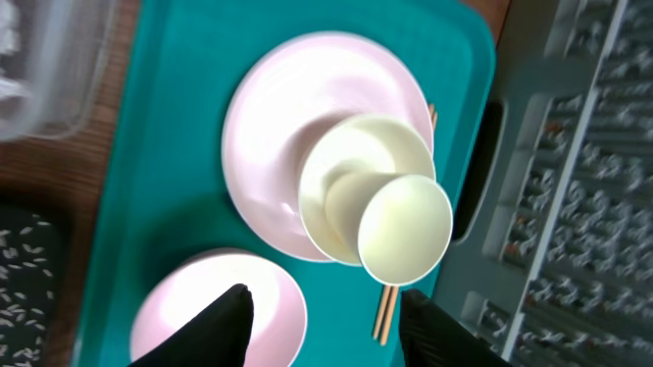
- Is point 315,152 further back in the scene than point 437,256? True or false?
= True.
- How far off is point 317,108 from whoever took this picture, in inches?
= 10.9
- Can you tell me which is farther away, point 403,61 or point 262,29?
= point 403,61
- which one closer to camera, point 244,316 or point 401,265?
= point 244,316
